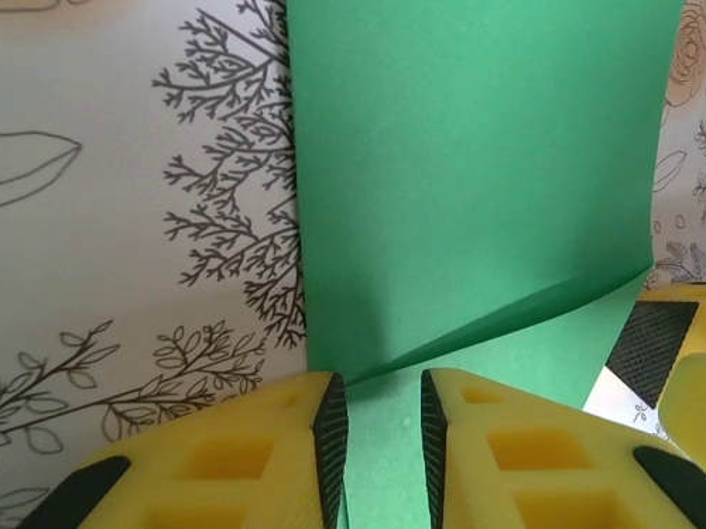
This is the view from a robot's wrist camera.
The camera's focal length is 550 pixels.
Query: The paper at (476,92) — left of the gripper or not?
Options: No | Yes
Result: No
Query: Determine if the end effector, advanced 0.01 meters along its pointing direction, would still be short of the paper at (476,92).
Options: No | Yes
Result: Yes
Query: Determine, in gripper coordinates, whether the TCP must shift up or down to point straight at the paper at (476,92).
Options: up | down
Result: up
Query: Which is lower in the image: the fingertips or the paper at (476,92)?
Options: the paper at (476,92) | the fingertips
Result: the fingertips
